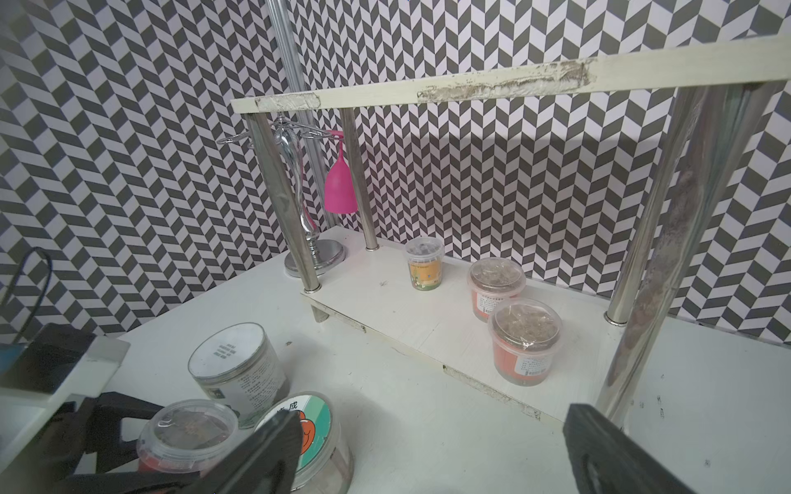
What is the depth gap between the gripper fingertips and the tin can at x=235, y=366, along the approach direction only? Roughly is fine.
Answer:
The approach depth from the fingertips to the tin can at x=235, y=366 is about 0.17m.
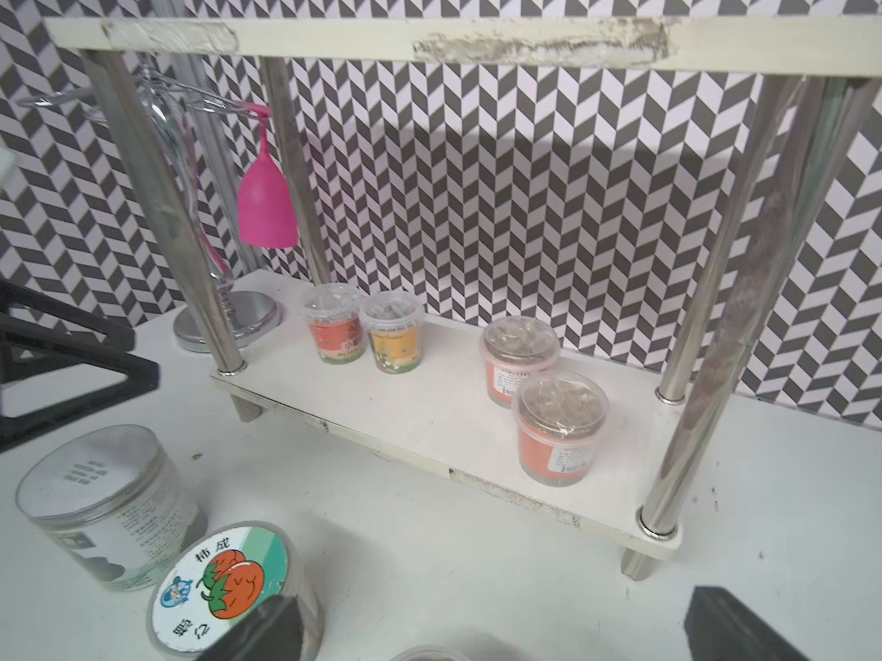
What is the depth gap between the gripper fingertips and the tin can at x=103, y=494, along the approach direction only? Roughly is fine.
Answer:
The approach depth from the fingertips to the tin can at x=103, y=494 is about 0.16m.
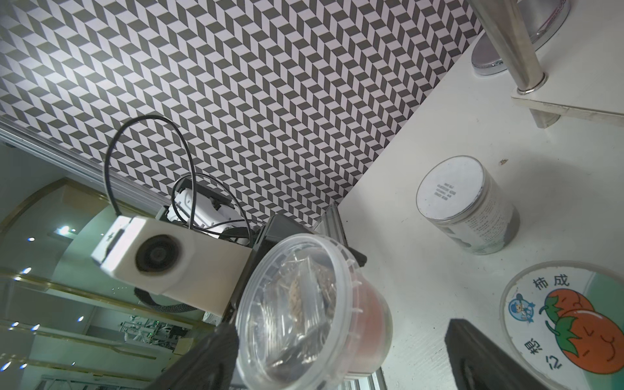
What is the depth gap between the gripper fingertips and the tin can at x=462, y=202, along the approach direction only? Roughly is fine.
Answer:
The approach depth from the fingertips to the tin can at x=462, y=202 is about 0.15m.
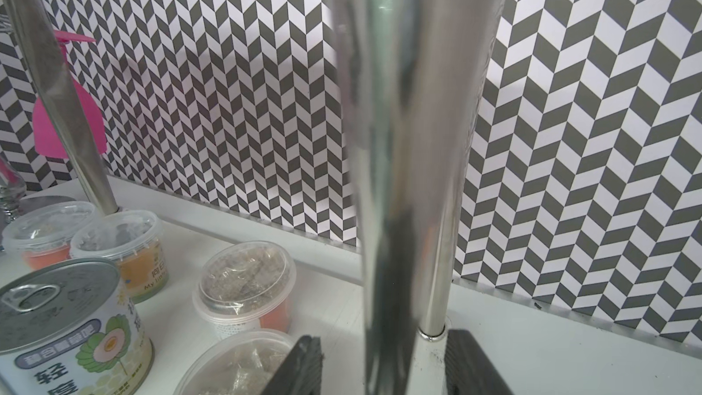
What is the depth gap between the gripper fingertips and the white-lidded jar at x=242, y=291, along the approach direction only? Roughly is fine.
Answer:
The approach depth from the fingertips to the white-lidded jar at x=242, y=291 is about 0.10m.
